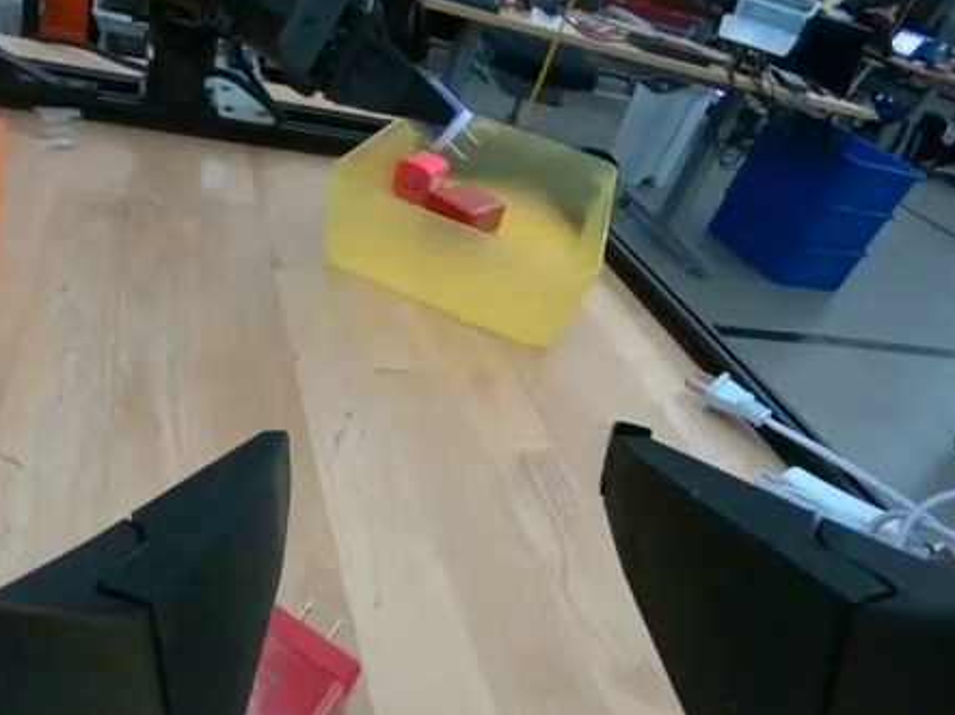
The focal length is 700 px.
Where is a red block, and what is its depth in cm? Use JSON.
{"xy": [476, 206], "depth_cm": 55.9}
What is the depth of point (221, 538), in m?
0.073
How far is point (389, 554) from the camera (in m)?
0.300
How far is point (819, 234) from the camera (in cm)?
293.1
